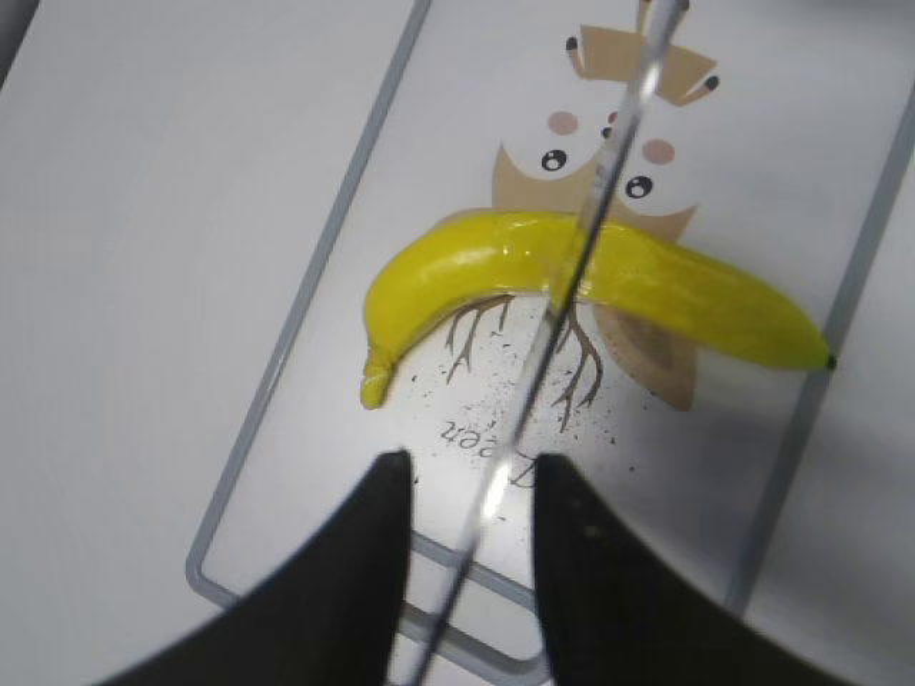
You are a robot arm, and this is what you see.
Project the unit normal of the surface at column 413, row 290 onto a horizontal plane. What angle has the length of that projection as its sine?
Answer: 20 deg
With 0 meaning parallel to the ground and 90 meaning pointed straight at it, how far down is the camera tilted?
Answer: 77 deg
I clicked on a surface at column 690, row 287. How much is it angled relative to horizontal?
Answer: 2 deg
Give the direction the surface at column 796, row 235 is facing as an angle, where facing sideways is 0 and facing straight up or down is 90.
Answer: 88 deg
